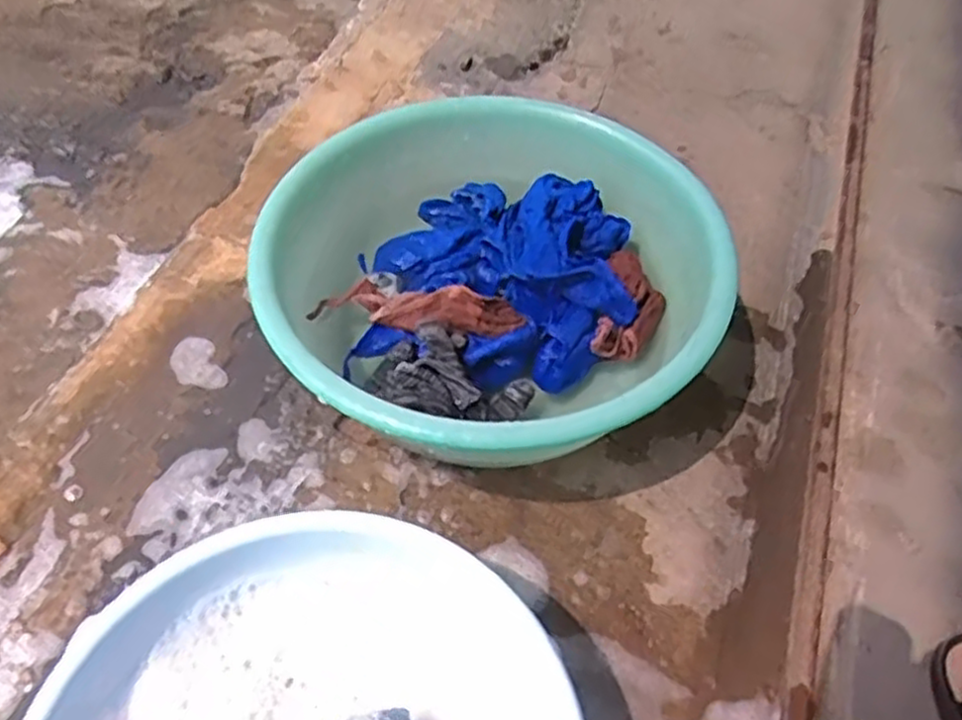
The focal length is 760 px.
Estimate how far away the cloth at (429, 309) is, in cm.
60.7
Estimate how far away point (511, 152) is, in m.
0.549
